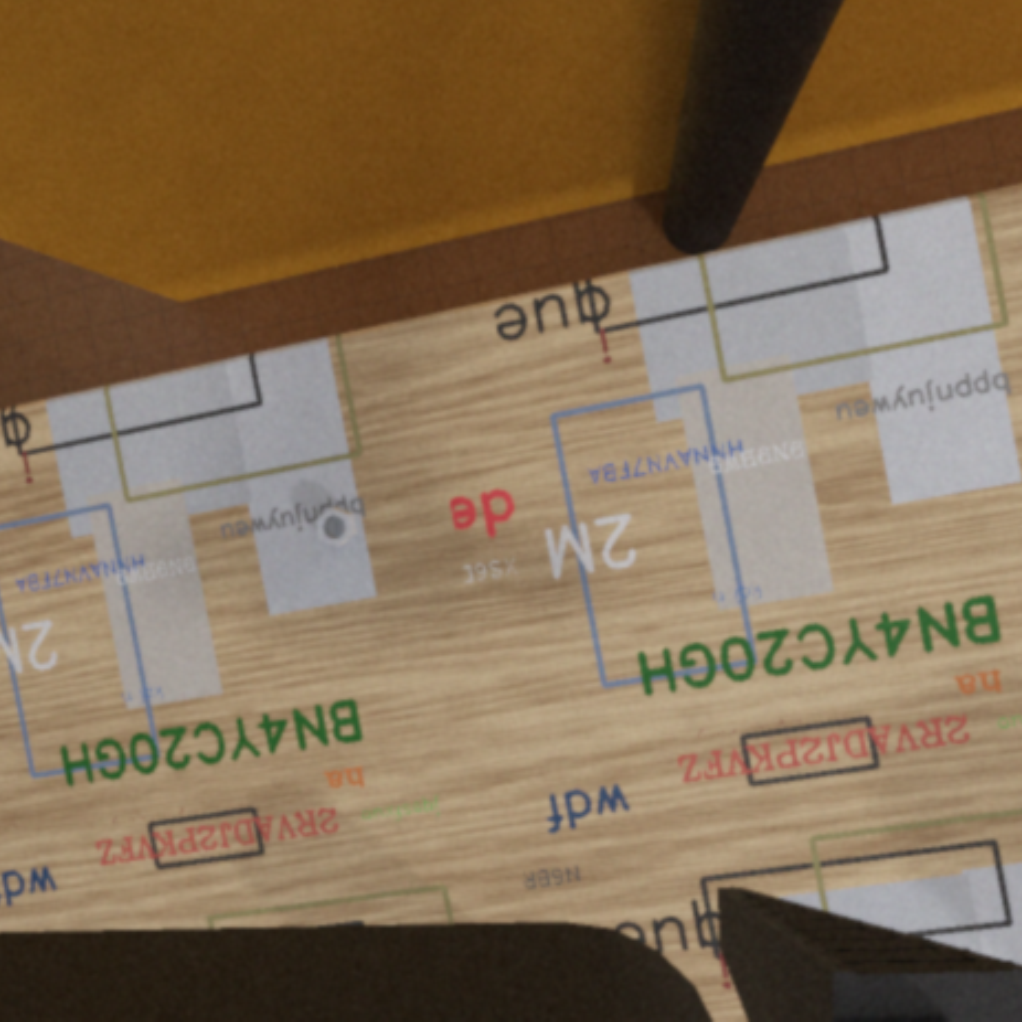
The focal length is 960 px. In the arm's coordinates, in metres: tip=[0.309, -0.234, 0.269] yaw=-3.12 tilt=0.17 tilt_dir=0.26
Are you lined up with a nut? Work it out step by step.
Nut: at (325, 526)
Going straight down, the gripper lands at: (515, 643)
Offset right in the picture ≈ -0.072 m
Offset up in the picture ≈ 0.045 m
Picture right, in the arm's axes = (cos(yaw), sin(yaw)) = (cos(-3.12), sin(-3.12)) = (-1.000, -0.022)
Picture up, in the arm's axes = (-sin(yaw), cos(yaw)) = (0.022, -1.000)
Move = offset right × picture right + offset up × picture up = -0.072 × (-1.000, -0.022) + 0.045 × (0.022, -1.000) = (0.073, -0.043) m
Goal = tip + move = (0.309, -0.234) + (0.073, -0.043) = (0.382, -0.277) m
Distance to move = √(0.073² + (-0.043)²) = 0.085 m
Lined up (within 0.02 m)? 0.085 ≥ 0.02, so no
